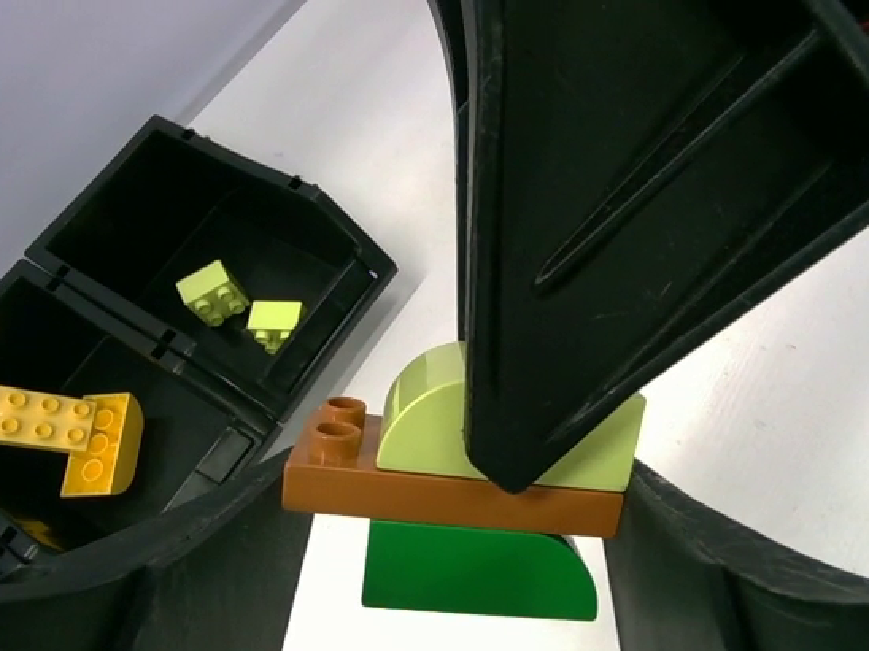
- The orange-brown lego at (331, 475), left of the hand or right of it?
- Left.
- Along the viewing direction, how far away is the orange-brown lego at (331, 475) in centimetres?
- Approx. 11.0 cm.
